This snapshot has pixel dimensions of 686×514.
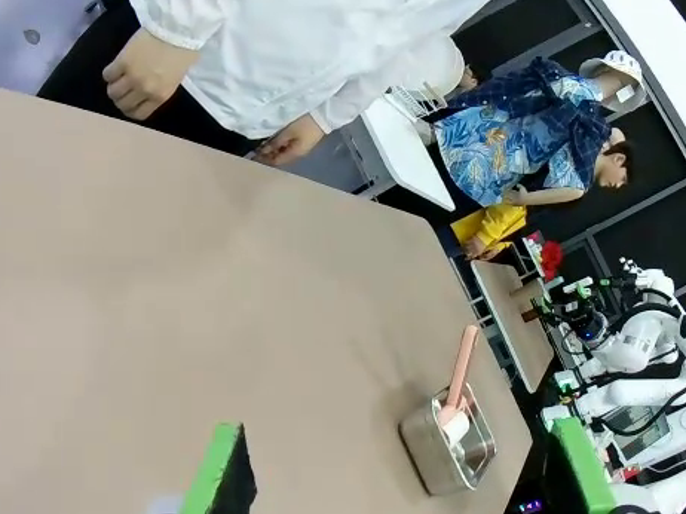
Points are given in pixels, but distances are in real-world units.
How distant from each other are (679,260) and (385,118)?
11.759 ft

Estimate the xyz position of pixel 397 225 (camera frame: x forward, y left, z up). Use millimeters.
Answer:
(1039, -104, 62)

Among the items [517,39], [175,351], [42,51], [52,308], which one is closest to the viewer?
[52,308]

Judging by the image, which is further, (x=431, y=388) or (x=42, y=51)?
(x=42, y=51)

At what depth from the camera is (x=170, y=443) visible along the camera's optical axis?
1.119ft

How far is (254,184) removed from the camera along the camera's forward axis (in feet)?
2.05

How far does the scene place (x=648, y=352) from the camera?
1138mm

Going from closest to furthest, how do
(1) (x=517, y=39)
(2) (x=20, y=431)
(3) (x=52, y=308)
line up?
(2) (x=20, y=431)
(3) (x=52, y=308)
(1) (x=517, y=39)

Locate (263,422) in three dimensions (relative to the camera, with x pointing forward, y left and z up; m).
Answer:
(0.436, 0.068, -0.138)

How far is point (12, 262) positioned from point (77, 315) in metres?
0.06

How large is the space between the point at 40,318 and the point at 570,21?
16.870 ft

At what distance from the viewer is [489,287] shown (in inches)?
86.09

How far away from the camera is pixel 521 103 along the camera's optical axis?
1893 millimetres

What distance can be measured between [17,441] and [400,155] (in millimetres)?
1334

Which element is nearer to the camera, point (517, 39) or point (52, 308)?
point (52, 308)

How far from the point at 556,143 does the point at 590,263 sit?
9.270ft

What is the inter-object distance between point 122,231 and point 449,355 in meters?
0.67

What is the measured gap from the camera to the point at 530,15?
453.3 cm

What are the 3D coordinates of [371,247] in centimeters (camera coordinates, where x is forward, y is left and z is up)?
(86.4, -4.6, 1.6)

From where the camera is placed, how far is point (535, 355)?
2.30 meters

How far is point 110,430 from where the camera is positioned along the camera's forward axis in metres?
0.31

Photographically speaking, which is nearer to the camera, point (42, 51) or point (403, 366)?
point (403, 366)

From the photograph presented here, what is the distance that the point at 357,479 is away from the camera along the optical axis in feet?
1.66
